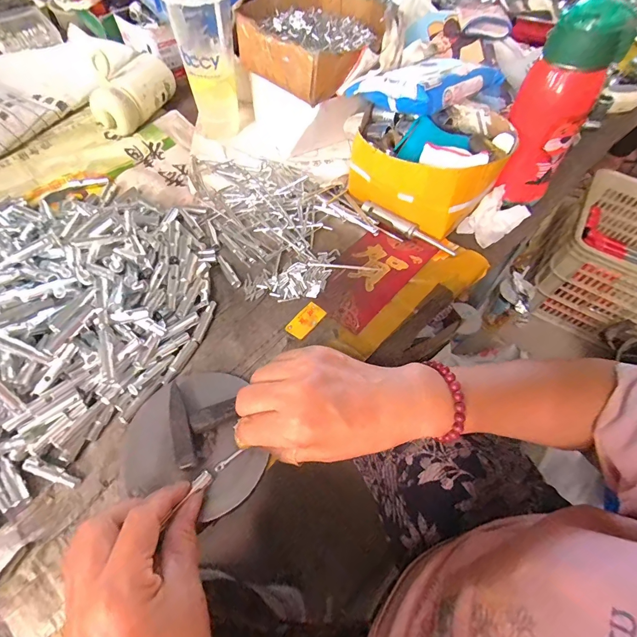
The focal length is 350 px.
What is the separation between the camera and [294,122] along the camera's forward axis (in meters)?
0.542

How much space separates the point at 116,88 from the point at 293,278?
41.0 cm

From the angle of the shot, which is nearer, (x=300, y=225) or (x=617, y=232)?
(x=300, y=225)

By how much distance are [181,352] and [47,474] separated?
0.146 meters

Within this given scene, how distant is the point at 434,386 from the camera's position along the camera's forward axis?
0.894 feet

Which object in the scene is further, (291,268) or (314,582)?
(314,582)

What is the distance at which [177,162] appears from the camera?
1.791ft

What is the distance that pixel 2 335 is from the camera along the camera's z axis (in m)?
0.291

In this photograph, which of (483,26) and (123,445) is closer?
(123,445)

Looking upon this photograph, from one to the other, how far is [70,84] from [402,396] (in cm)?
74.1

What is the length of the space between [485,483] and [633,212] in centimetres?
108.5

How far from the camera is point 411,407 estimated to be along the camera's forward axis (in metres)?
0.258

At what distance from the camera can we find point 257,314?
395 millimetres

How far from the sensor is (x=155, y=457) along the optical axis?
12.01 inches

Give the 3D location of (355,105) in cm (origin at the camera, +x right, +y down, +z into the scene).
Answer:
(5.3, -30.9, 51.2)

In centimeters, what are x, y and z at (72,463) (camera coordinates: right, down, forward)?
(-21.5, 12.6, 30.8)

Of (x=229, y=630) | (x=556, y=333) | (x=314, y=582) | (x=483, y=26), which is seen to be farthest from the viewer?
(x=556, y=333)

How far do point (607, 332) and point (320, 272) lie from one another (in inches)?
33.34

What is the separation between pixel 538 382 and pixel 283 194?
1.204 feet

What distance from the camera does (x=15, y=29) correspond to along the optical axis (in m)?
0.700

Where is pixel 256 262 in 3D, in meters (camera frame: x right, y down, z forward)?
(-0.076, -0.069, 0.434)

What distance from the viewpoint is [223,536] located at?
29.91 inches

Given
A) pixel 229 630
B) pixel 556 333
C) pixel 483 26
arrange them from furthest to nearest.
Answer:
pixel 556 333
pixel 483 26
pixel 229 630
